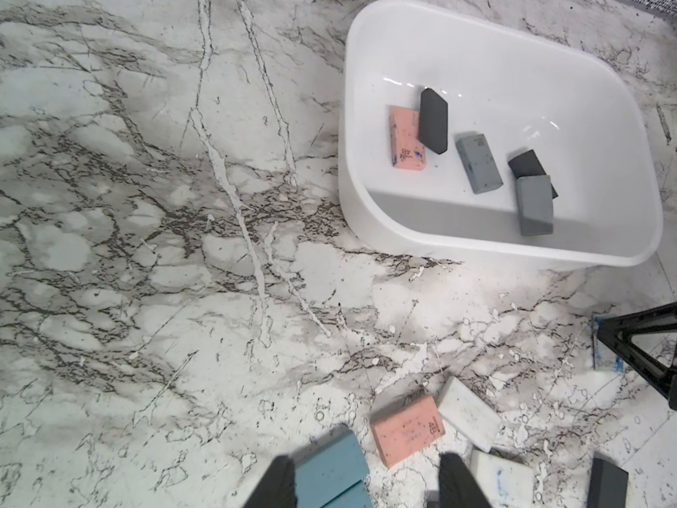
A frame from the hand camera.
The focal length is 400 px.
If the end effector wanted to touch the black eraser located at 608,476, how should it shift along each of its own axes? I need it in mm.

right: 173, down: 174 and forward: 120

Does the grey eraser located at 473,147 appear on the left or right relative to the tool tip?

right

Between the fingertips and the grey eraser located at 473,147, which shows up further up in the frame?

the grey eraser located at 473,147

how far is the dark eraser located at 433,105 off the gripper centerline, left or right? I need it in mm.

right: 56

